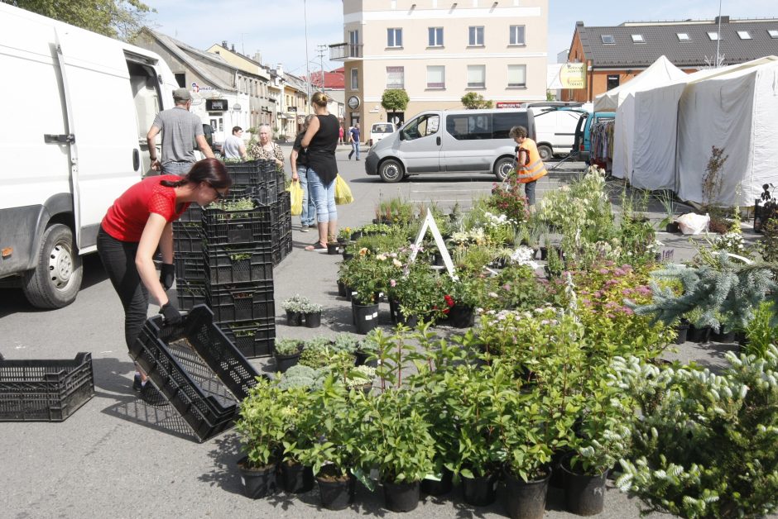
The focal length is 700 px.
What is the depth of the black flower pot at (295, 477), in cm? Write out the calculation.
Edges: (280, 477), (313, 477)
Actual size ≈ 17.4 cm
Apparent size = 313 - 280 = 33 px
Distance = focal length × actual size / apparent size = 700 × 17.4 / 33 = 369.1 cm
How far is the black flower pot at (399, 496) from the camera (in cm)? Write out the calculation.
Edges: (383, 496), (420, 496)
Actual size ≈ 18.3 cm
Apparent size = 420 - 383 = 37 px
Distance = focal length × actual size / apparent size = 700 × 18.3 / 37 = 346.2 cm
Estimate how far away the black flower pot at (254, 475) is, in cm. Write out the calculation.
Edges: (247, 458), (247, 497)
Actual size ≈ 20.7 cm
Apparent size = 497 - 458 = 39 px
Distance = focal length × actual size / apparent size = 700 × 20.7 / 39 = 371.5 cm
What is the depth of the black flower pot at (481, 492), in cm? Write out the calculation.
Edges: (461, 491), (495, 491)
Actual size ≈ 17.3 cm
Apparent size = 495 - 461 = 34 px
Distance = focal length × actual size / apparent size = 700 × 17.3 / 34 = 356.2 cm
